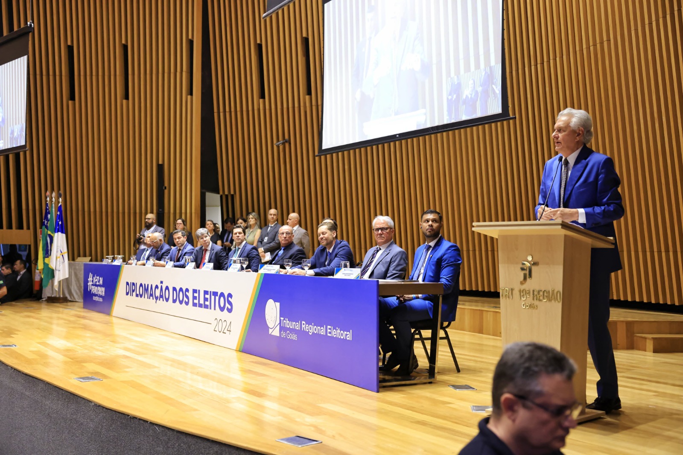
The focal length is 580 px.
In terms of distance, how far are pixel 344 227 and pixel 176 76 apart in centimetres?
413

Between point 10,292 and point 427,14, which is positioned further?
point 10,292

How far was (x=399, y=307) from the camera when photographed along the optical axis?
353 centimetres

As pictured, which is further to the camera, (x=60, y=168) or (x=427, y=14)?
(x=60, y=168)

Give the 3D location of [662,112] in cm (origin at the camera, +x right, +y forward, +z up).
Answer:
(303, 543, 109)

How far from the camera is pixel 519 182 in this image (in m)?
6.69

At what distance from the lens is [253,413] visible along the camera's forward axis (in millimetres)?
2680

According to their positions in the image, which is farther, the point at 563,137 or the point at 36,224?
the point at 36,224

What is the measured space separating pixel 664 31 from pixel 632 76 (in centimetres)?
47

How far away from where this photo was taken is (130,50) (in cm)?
995

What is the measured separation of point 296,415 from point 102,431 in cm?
95

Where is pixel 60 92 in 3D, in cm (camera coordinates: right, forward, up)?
(-484, 991, 233)

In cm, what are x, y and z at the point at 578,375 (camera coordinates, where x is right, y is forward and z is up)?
(93, 226, -58)

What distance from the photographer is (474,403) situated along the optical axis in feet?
9.48

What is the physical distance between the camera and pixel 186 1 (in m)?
9.89

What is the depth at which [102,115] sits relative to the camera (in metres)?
9.96

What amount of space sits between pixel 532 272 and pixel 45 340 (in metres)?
4.46

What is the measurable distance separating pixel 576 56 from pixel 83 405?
5609mm

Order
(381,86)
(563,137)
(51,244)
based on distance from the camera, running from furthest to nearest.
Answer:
1. (51,244)
2. (381,86)
3. (563,137)

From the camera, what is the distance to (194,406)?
9.21 ft

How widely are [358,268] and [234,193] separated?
6.66 m

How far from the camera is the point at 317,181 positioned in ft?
29.1

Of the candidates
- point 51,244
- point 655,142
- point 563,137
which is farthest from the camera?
point 51,244
